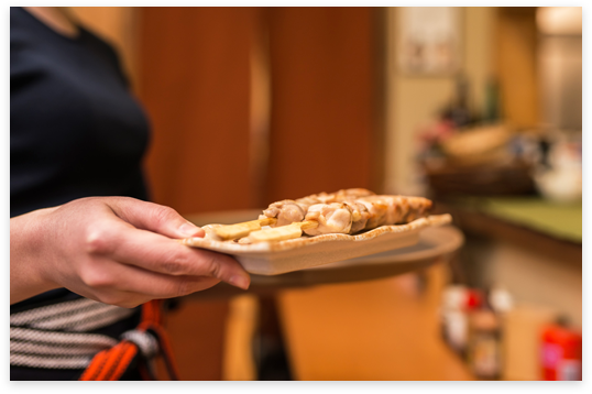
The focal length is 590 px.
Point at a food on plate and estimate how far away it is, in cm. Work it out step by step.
Location: (326, 215)
Endpoints: (214, 230), (429, 201)
Apparent span = √((429 - 214)² + (230 - 201)²) = 217 px
Real span ≈ 18.1 cm
Distance from the camera = focal length · real span / apparent span = 590 · 18.1 / 217 = 49.2 cm
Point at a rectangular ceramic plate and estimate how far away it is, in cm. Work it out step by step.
Location: (316, 245)
Endpoints: (184, 243), (450, 221)
Apparent span = √((450 - 184)² + (243 - 221)²) = 267 px
Real span ≈ 21.3 cm
Distance from the camera = focal length · real span / apparent span = 590 · 21.3 / 267 = 47.1 cm
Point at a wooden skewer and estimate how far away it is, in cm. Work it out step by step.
Location: (282, 232)
Endpoints: (248, 240), (318, 223)
Apparent span = √((318 - 248)² + (240 - 223)²) = 72 px
Real span ≈ 5.5 cm
Distance from the camera = focal length · real span / apparent span = 590 · 5.5 / 72 = 45.1 cm
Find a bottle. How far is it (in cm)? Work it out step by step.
Location: (484, 343)
Endpoints: (484, 303), (486, 379)
Apparent span = √((486 - 484)² + (379 - 303)²) = 76 px
Real span ≈ 13.0 cm
Distance from the camera = focal length · real span / apparent span = 590 · 13.0 / 76 = 100.9 cm
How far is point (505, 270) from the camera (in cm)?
126.4
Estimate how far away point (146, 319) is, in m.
0.759
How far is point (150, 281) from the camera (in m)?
0.451
